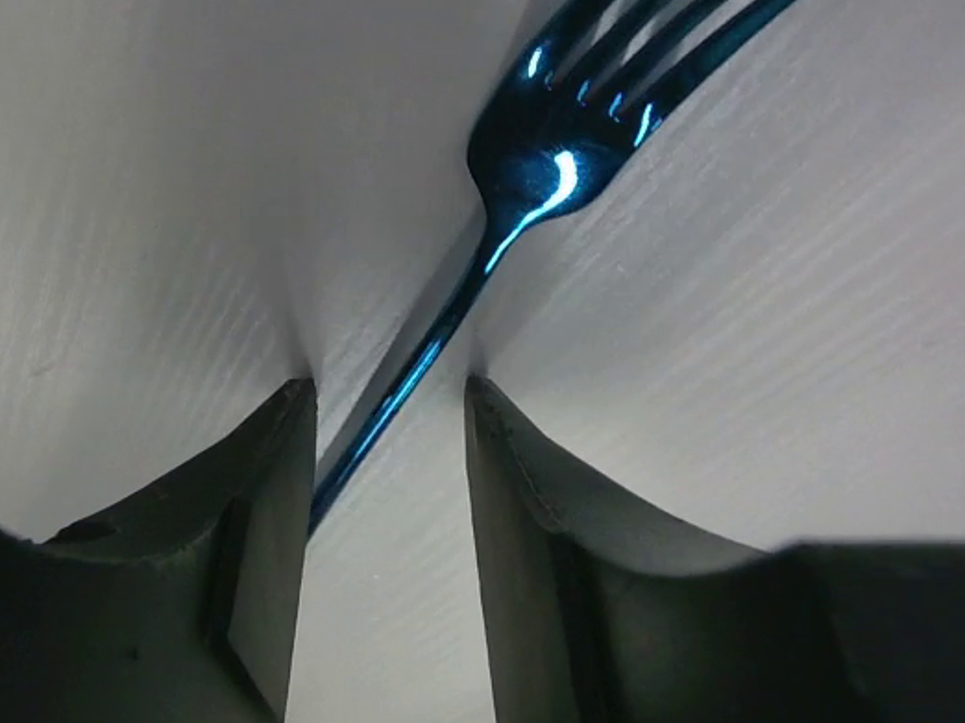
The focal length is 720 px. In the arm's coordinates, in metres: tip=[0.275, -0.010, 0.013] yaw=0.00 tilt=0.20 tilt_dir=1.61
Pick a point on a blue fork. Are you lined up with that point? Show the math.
Blue fork: pixel (555, 134)
Where the gripper would land: (387, 396)
Error right in the image ≈ 0.026 m
Error up in the image ≈ 0.061 m
Image right, in the arm's axes = (cos(yaw), sin(yaw)) = (cos(0.00), sin(0.00)) = (1.000, 0.000)
Image up, in the arm's axes = (-sin(yaw), cos(yaw)) = (0.000, 1.000)
Move = error right · image right + error up · image up = 0.026 · (1.000, 0.000) + 0.061 · (0.000, 1.000) = (0.026, 0.061) m
Target = tip + move = (0.275, -0.010) + (0.026, 0.061) = (0.301, 0.051) m
Distance to move = √(0.026² + 0.061²) = 0.066 m
Lined up (within 0.02 m)? 0.066 ≥ 0.02, so no
